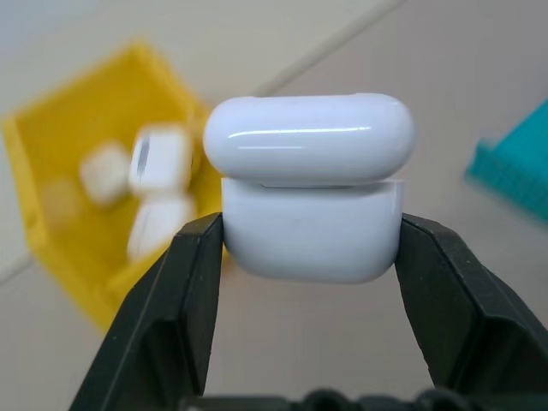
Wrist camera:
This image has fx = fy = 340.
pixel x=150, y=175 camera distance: 21.9 cm.
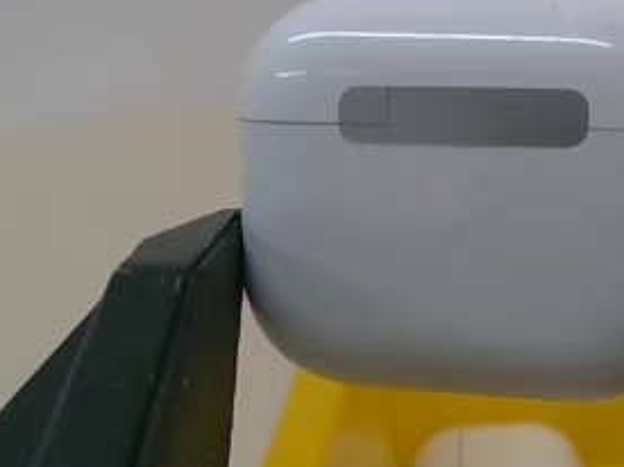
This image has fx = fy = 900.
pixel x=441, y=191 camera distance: 8.8 cm.
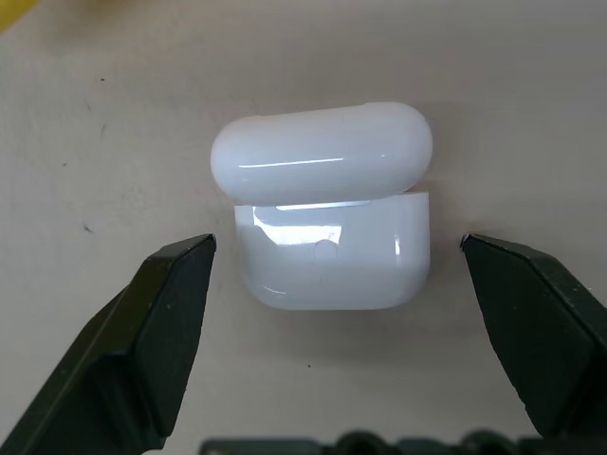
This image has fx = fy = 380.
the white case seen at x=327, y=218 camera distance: 9.1 cm.
